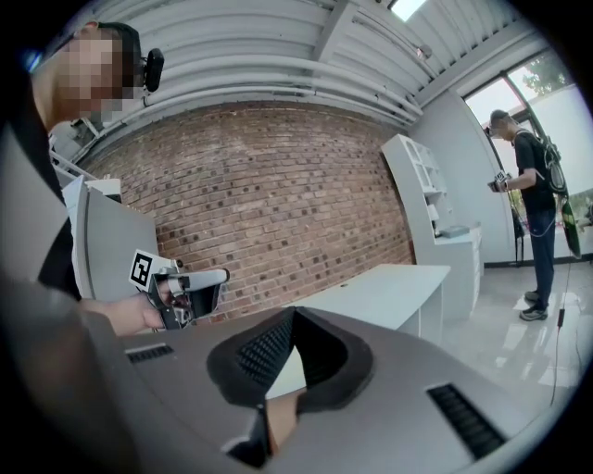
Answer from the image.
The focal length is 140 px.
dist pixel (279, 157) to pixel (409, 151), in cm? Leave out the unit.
129.5

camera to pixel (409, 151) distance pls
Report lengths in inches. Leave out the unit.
41.6

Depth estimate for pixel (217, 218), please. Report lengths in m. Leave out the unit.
0.818

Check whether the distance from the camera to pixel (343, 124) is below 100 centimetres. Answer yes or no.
no

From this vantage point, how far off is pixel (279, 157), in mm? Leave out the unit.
983

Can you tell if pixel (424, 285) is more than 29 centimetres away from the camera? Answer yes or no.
yes

